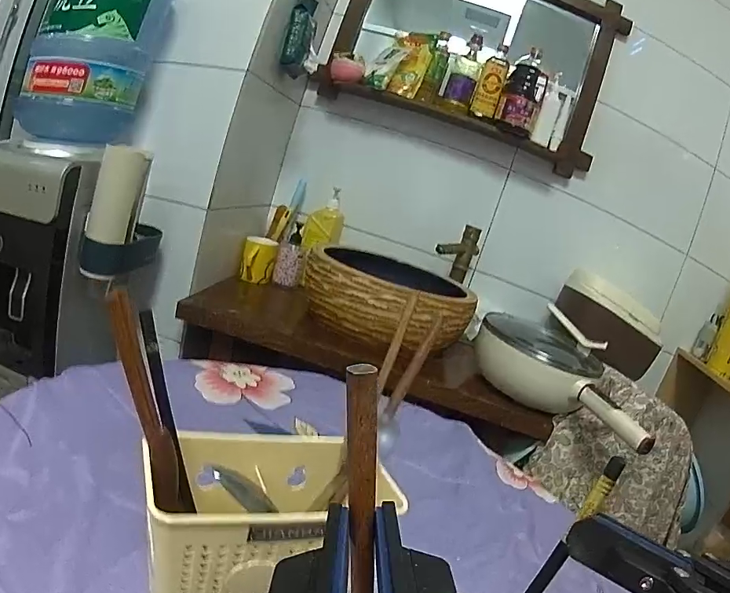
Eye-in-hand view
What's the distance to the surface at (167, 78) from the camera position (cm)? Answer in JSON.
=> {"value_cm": 90.5}
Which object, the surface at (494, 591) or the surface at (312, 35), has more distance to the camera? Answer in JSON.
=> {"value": "surface at (312, 35)"}
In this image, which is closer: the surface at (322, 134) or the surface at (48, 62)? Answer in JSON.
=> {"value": "surface at (48, 62)"}
